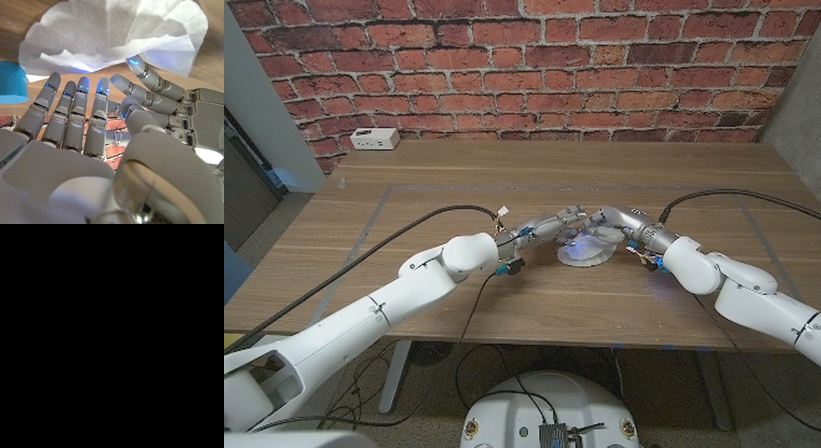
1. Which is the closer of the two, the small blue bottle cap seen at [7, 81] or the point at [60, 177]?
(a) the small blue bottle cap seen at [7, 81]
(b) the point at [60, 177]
(b) the point at [60, 177]
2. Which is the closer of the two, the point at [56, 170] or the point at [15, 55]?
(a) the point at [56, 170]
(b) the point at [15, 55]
(a) the point at [56, 170]
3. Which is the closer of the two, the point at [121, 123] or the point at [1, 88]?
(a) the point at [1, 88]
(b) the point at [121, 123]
(a) the point at [1, 88]
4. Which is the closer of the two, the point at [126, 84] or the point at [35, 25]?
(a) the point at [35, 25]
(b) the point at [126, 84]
(a) the point at [35, 25]
